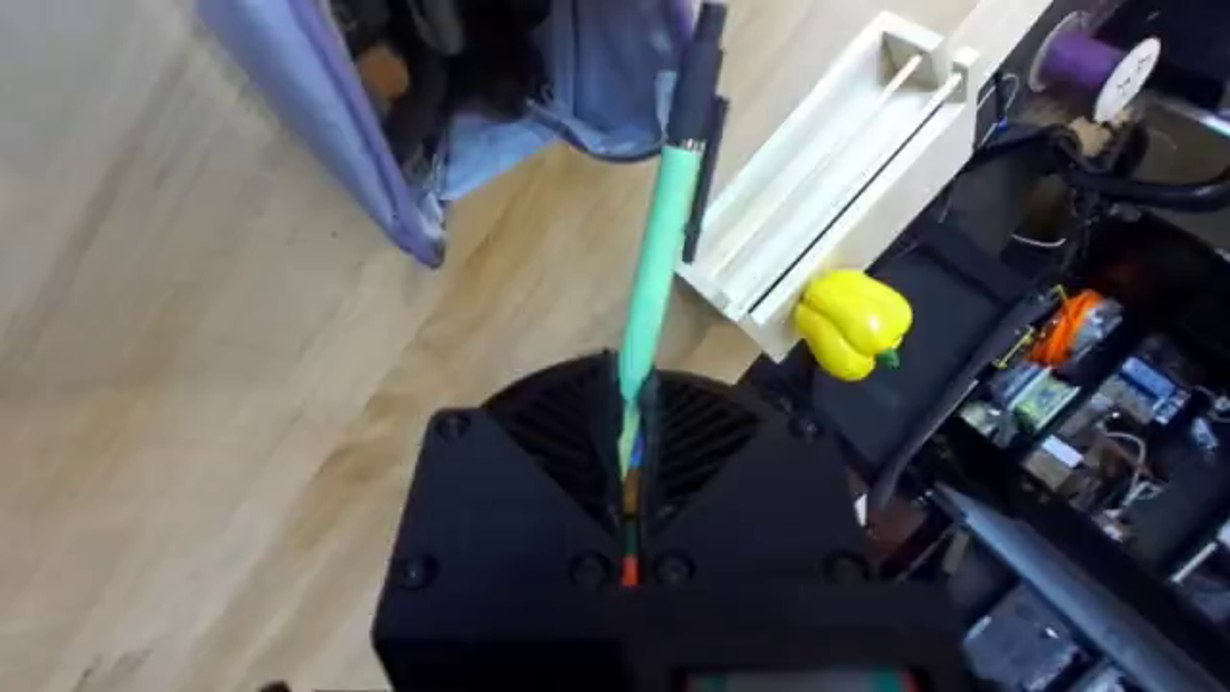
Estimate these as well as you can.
How much jaw opening does the yellow toy pepper require?
(A) 3.4 cm
(B) 1.9 cm
(C) 6.1 cm
(C)
I'd like to know which is nearer the camera: the white tray or the bag.
(A) the bag
(B) the white tray
(A)
